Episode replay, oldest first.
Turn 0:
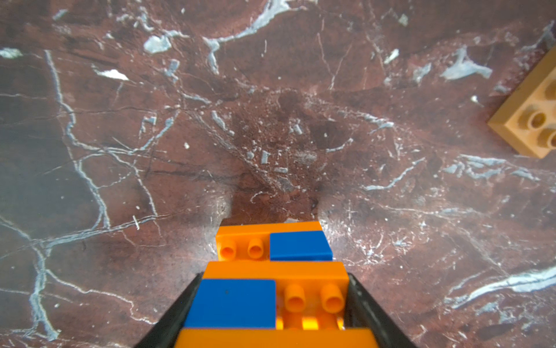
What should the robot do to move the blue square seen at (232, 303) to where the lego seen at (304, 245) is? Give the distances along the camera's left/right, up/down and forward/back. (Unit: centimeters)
Right 3 centimetres / up 1 centimetre / forward 3 centimetres.
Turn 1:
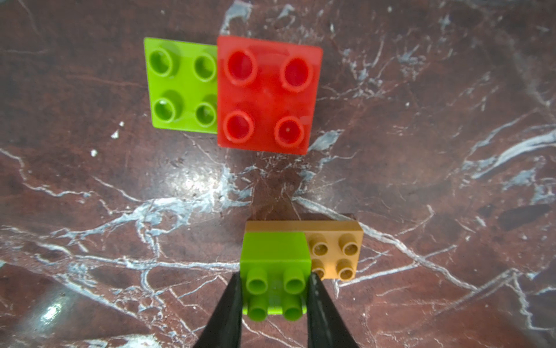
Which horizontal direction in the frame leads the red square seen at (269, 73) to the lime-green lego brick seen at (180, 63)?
Left.
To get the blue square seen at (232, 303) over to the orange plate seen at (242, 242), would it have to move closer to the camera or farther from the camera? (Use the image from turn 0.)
Farther.
